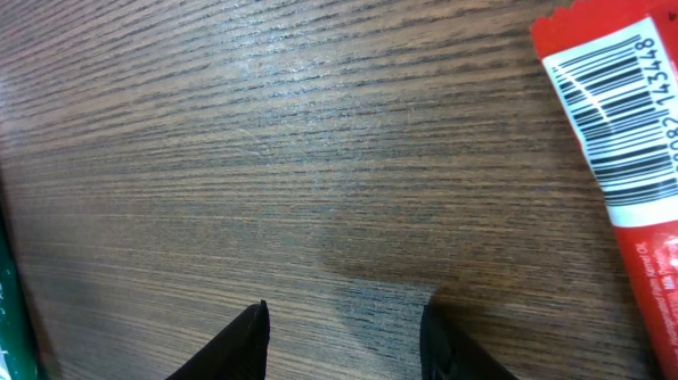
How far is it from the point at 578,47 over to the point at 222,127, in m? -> 0.092 m.
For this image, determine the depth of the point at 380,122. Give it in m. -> 0.089 m.
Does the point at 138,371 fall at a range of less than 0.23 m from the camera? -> Yes.
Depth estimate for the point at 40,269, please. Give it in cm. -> 19.8 cm.
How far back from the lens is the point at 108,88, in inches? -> 5.3 in.
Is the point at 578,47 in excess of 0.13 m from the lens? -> No.
